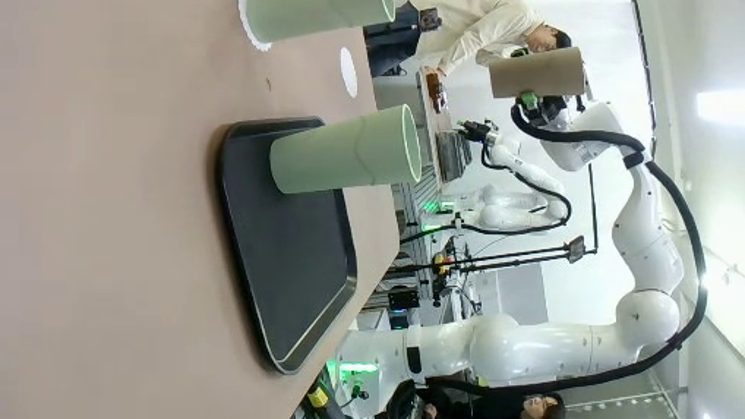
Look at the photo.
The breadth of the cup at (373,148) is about 0.068 m.
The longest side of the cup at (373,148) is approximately 0.169 m.
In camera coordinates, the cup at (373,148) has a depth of 0.535 m.
